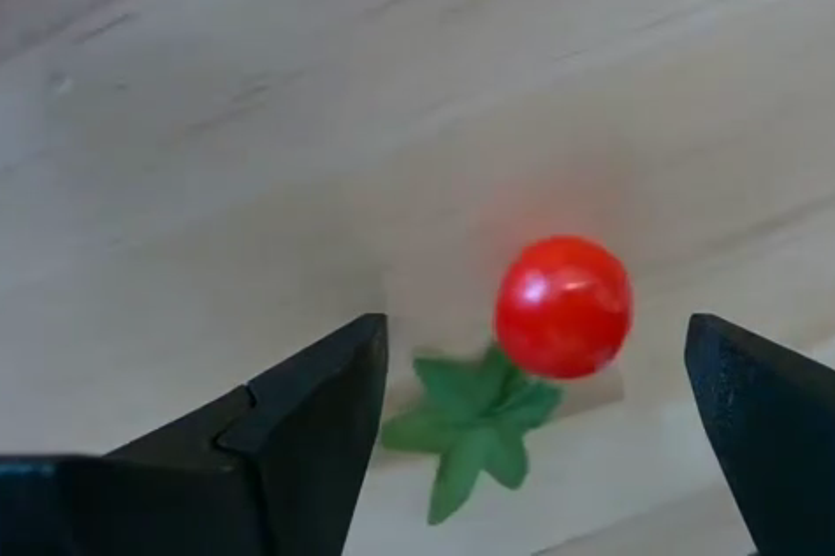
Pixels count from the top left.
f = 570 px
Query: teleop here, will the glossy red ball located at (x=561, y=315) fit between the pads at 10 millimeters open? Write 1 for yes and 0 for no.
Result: 0
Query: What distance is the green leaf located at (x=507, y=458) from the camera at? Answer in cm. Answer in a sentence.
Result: From where the picture was taken, the green leaf located at (x=507, y=458) is about 13.2 centimeters away.
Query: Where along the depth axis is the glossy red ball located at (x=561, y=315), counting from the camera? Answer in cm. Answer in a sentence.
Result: The estimated depth of the glossy red ball located at (x=561, y=315) from the camera is 9.5 centimeters.
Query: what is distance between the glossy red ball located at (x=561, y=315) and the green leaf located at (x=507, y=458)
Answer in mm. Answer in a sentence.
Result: The distance from the glossy red ball located at (x=561, y=315) to the green leaf located at (x=507, y=458) is 54 millimeters.
